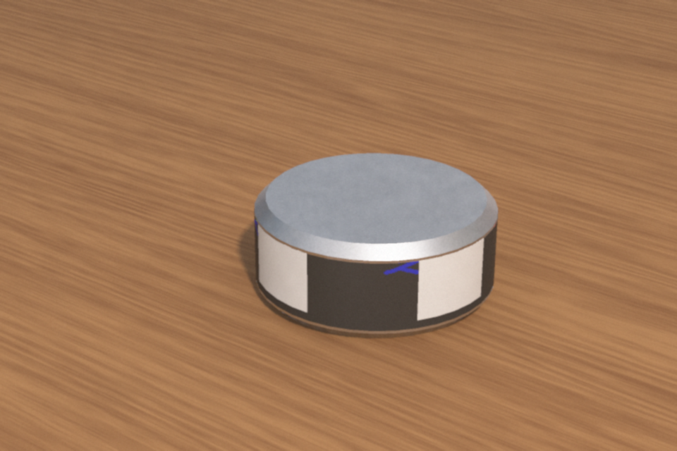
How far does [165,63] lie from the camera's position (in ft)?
2.365

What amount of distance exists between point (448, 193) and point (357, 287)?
56mm

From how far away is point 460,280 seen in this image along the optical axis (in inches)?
18.30

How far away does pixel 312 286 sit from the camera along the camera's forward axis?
1.512ft

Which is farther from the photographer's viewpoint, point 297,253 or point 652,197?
point 652,197

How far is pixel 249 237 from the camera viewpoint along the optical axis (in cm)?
53.7

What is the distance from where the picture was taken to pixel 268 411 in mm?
427

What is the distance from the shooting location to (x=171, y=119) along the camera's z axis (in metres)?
0.649

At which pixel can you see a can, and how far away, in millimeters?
[375,244], 452 millimeters

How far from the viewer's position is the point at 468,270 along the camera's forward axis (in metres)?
0.466

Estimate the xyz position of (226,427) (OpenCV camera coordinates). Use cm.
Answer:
(-3.4, 6.0, 41.9)

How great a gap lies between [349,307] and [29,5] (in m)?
0.428

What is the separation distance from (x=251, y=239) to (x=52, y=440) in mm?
145

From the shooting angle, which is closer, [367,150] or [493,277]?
[493,277]

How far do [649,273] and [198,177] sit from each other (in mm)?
193

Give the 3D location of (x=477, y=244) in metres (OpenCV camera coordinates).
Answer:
(0.046, 0.006, 0.465)

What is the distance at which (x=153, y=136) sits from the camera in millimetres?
630

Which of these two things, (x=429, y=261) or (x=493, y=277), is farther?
(x=493, y=277)
